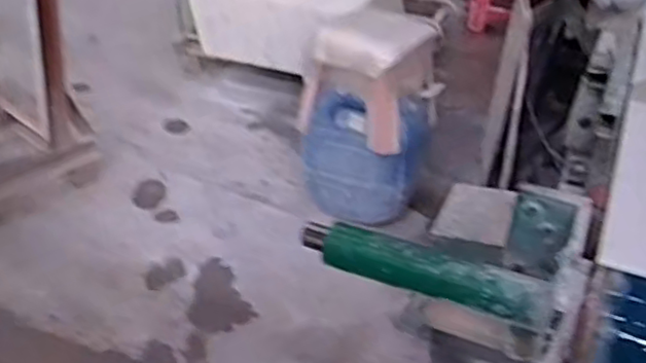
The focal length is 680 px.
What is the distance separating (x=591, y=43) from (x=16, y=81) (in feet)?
6.532

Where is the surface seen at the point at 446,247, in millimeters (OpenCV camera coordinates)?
(312, 168, 1694)

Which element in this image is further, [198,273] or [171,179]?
[171,179]

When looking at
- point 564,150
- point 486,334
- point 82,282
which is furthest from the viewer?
point 564,150

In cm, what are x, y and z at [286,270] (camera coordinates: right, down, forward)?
(-11.2, 28.1, 210.0)

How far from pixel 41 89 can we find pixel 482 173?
5.709 ft

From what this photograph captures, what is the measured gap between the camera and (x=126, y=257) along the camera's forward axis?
6.830ft

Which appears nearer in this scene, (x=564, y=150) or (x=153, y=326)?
(x=153, y=326)

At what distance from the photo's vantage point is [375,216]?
2.394 m

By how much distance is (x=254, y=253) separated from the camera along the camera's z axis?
217.0 cm

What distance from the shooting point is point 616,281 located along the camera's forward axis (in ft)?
3.411

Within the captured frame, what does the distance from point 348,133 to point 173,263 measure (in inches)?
26.87

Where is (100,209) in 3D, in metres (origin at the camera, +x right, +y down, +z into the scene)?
(-0.735, 0.096, 2.263)

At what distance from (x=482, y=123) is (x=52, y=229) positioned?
66.06 inches

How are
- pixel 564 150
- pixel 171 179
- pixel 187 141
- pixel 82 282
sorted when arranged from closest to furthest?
pixel 82 282 → pixel 564 150 → pixel 171 179 → pixel 187 141

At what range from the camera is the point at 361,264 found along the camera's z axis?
4.055 feet

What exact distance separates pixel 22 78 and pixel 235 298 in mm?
1166

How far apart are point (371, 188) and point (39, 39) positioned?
1150 millimetres

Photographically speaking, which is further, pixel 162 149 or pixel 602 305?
pixel 162 149

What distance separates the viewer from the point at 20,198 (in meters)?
2.218

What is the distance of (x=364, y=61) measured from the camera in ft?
6.710

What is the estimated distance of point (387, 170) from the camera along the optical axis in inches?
87.19

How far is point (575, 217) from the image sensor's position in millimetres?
1251
